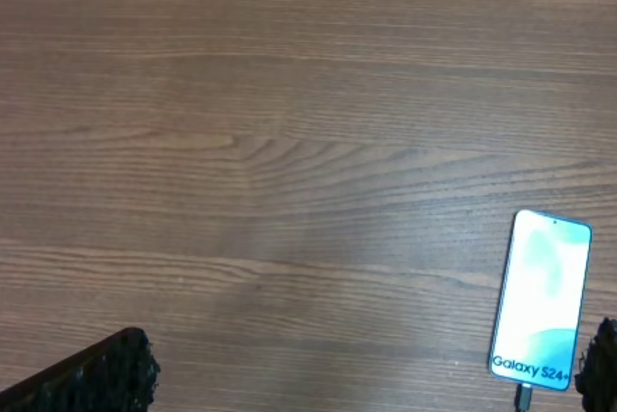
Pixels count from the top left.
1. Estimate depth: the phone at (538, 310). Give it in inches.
Around 16.9 inches.
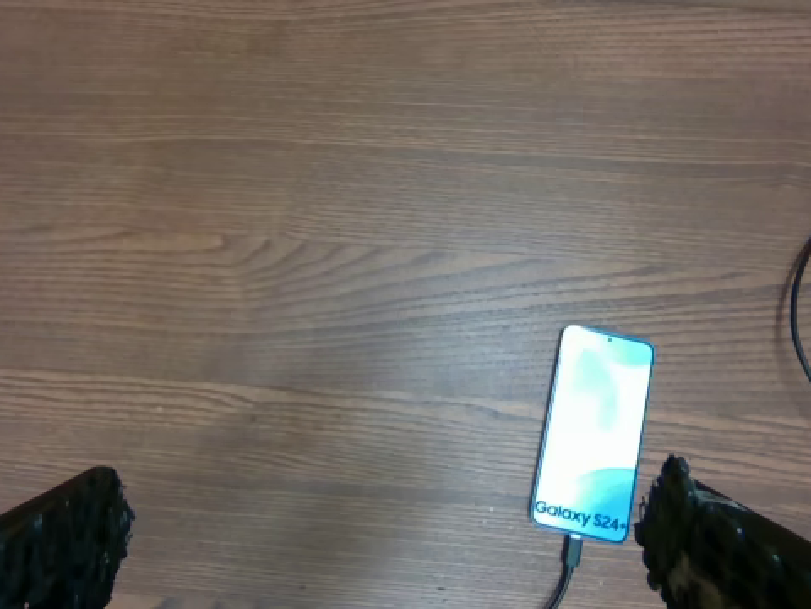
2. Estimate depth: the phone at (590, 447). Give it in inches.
Around 16.9 inches.
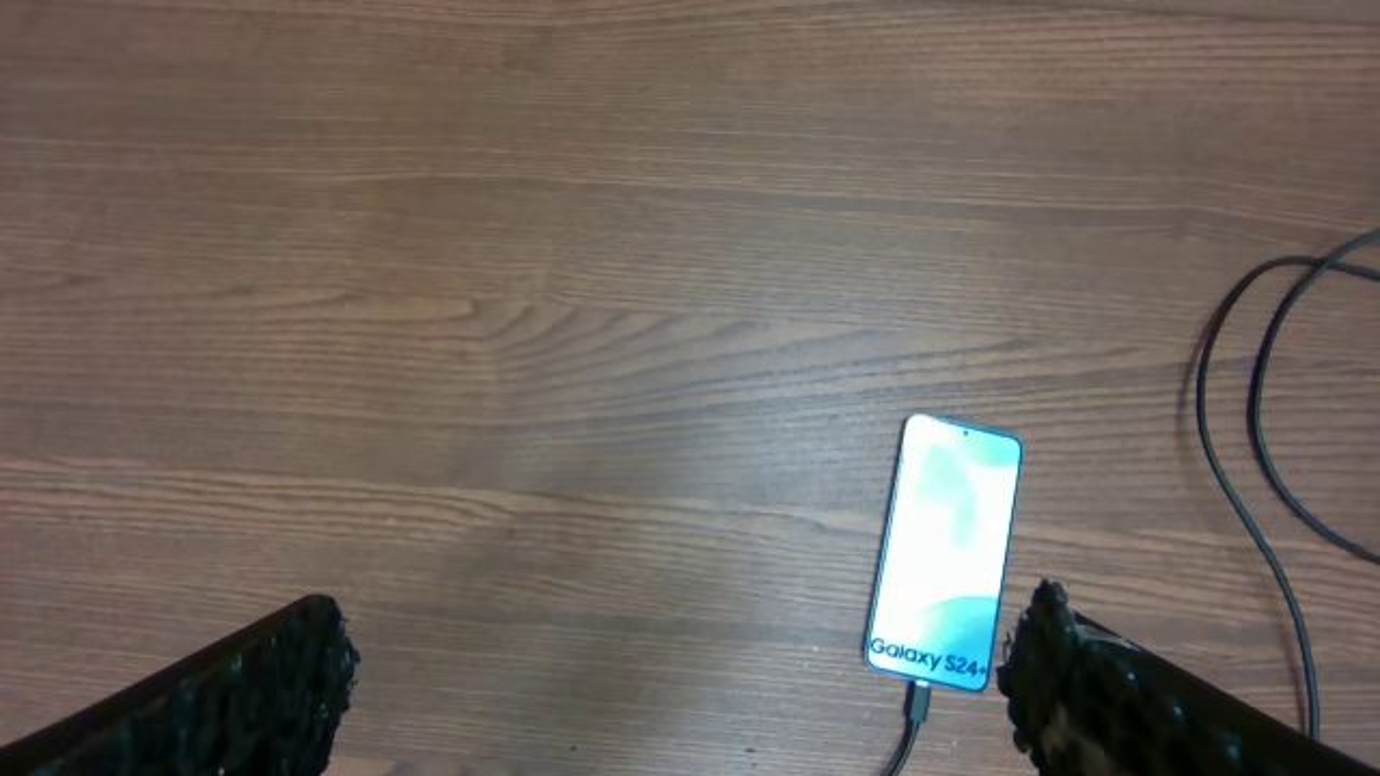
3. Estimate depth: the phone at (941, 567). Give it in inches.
Around 16.9 inches.
